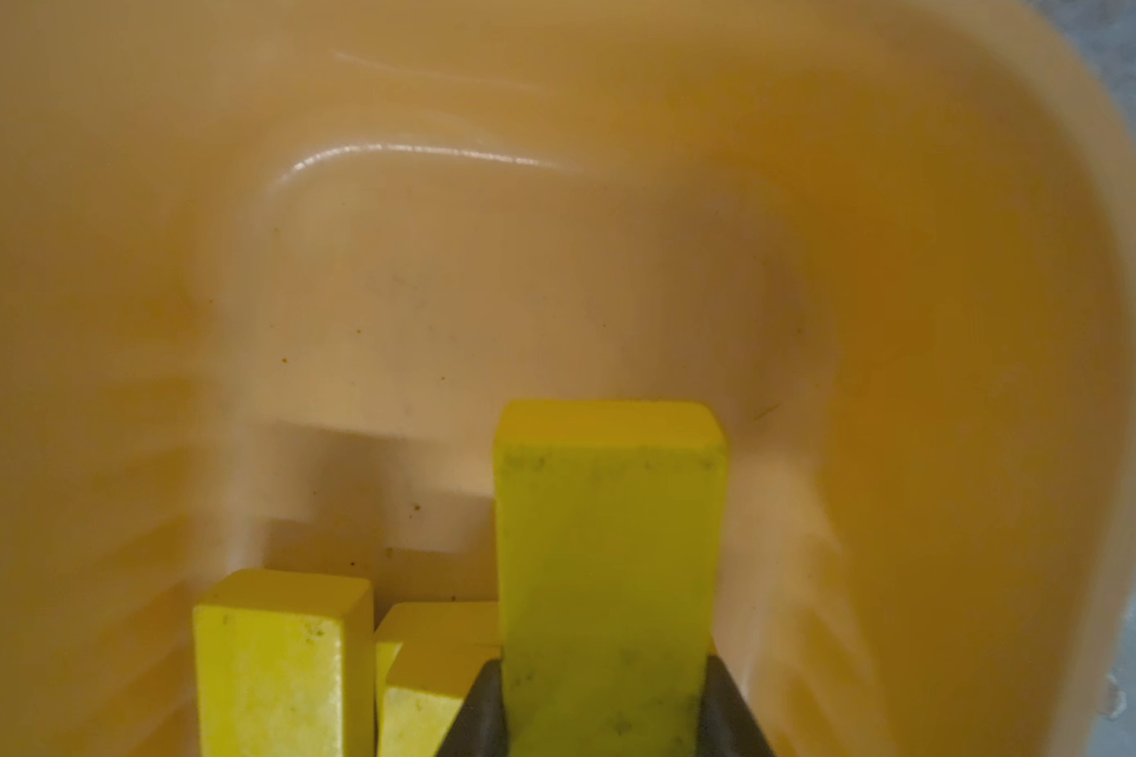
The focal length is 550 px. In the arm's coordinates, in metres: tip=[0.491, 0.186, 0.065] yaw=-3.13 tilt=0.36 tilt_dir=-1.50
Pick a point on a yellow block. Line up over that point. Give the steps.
Yellow block: pixel (570, 650)
Where the gripper would land: (603, 679)
Offset right in the image: about -0.005 m
Offset up in the image: about 0.015 m
Image right, in the arm's axes = (cos(yaw), sin(yaw)) = (cos(-3.13), sin(-3.13)) = (-1.000, -0.012)
Image up, in the arm's axes = (-sin(yaw), cos(yaw)) = (0.012, -1.000)
Move = offset right * image right + offset up * image up = -0.005 * (-1.000, -0.012) + 0.015 * (0.012, -1.000) = (0.005, -0.015) m
Target = tip + move = (0.491, 0.186) + (0.005, -0.015) = (0.496, 0.171) m
Distance to move = sqrt(0.005^2 + (-0.015)^2) = 0.016 m
Lined up already (within 0.02 m)? 0.016 < 0.02, so yes
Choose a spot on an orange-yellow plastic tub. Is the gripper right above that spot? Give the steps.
Orange-yellow plastic tub: pixel (319, 148)
Where the gripper would land: (603, 679)
Offset right in the image: about -0.061 m
Offset up in the image: about 0.090 m
Image right, in the arm's axes = (cos(yaw), sin(yaw)) = (cos(-3.13), sin(-3.13)) = (-1.000, -0.012)
Image up, in the arm's axes = (-sin(yaw), cos(yaw)) = (0.012, -1.000)
Move = offset right * image right + offset up * image up = -0.061 * (-1.000, -0.012) + 0.090 * (0.012, -1.000) = (0.062, -0.089) m
Target = tip + move = (0.491, 0.186) + (0.062, -0.089) = (0.553, 0.097) m
Distance to move = sqrt(0.062^2 + (-0.089)^2) = 0.108 m
Lined up (within 0.02 m)? 0.108 >= 0.02, so no
